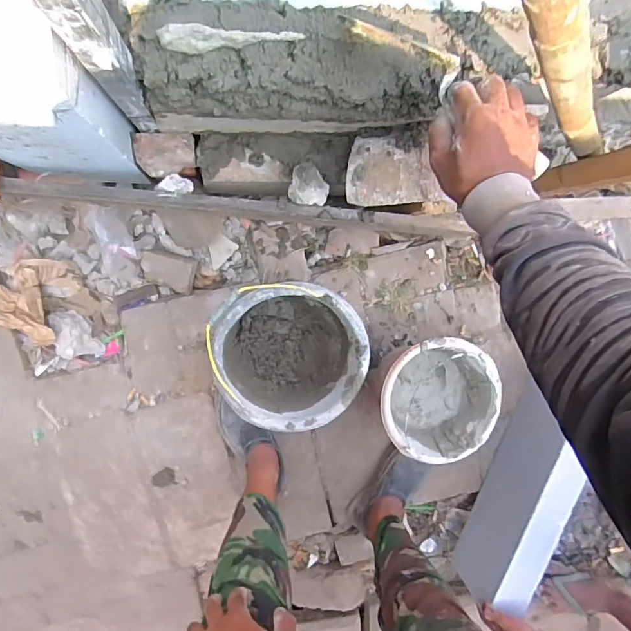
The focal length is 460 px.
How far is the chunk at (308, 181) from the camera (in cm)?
77.3
